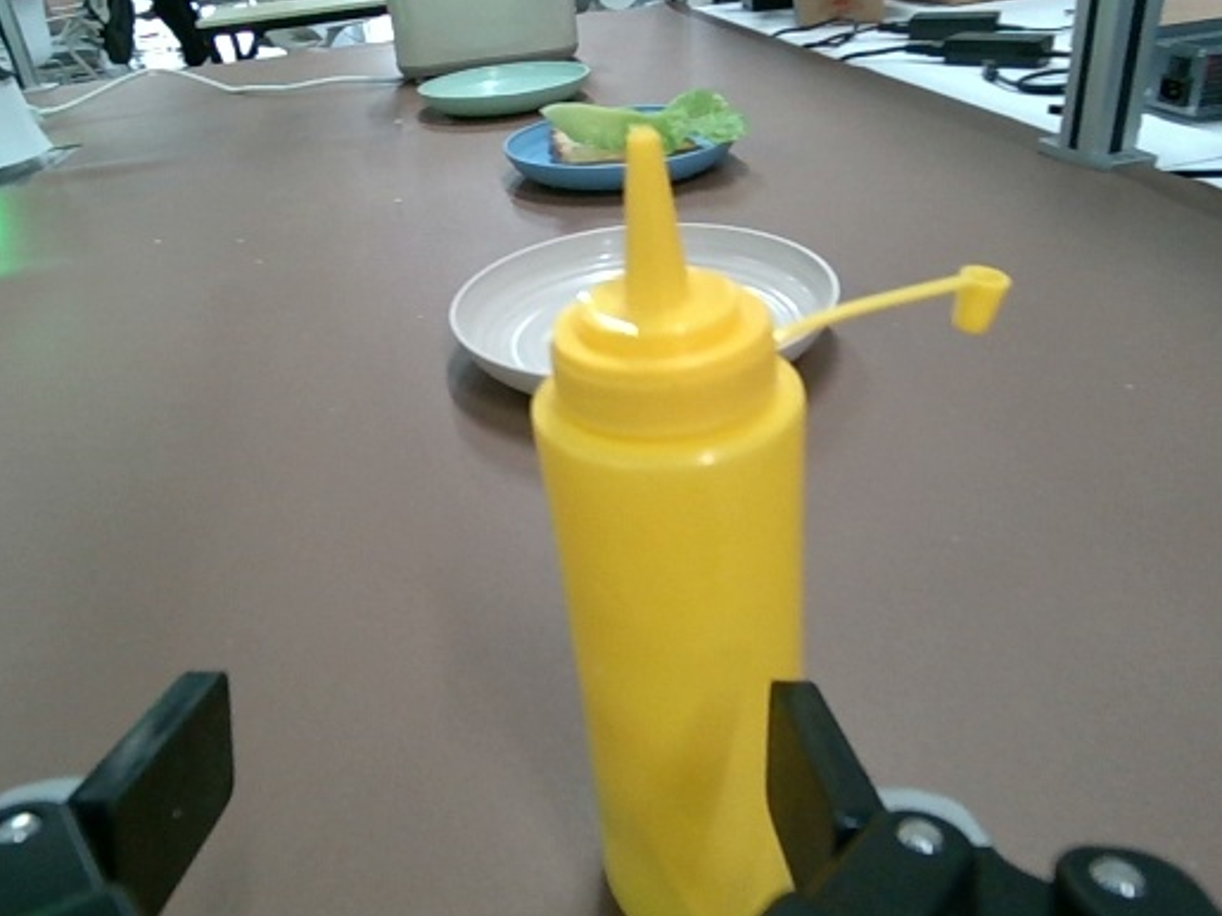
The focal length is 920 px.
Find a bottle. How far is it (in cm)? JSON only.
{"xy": [670, 402], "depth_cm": 14.2}
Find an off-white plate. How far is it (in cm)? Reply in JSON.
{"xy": [506, 307], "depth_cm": 51.6}
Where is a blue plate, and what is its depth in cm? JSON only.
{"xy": [527, 148], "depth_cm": 78.5}
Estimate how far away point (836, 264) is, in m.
0.548
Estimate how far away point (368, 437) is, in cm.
42.2
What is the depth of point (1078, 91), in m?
0.659
